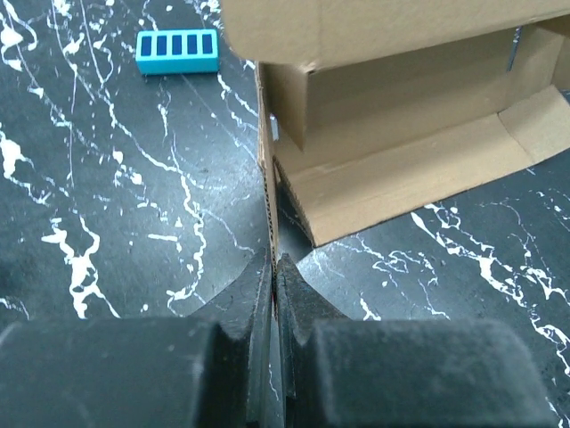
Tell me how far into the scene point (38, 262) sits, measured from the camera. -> 19.7 cm
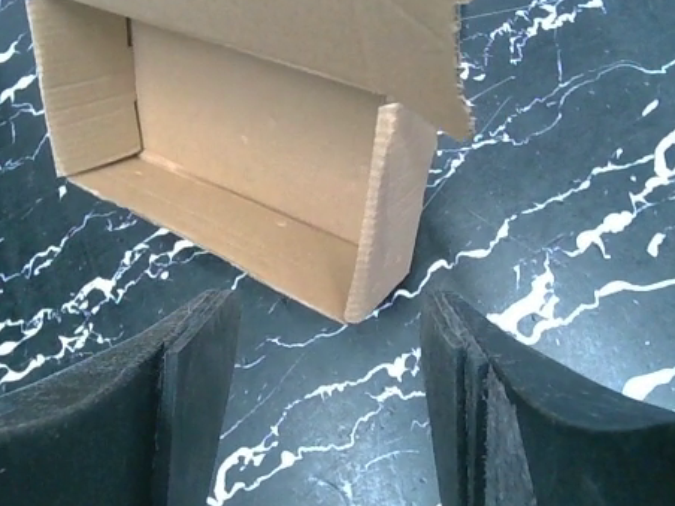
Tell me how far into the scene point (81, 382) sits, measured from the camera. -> 8.8 cm
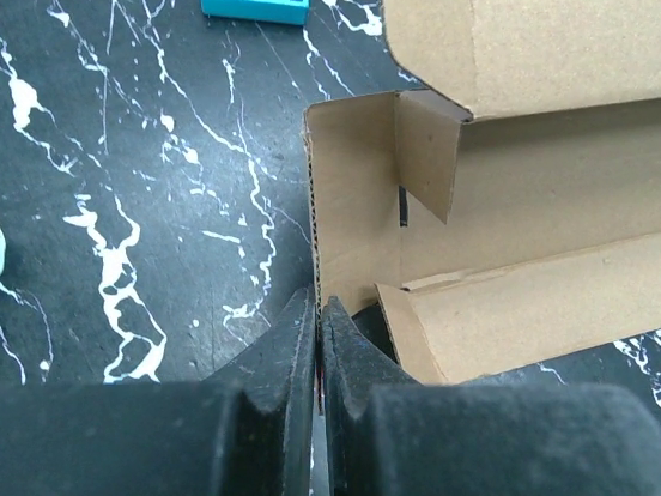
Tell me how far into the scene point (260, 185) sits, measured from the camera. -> 22.9 cm
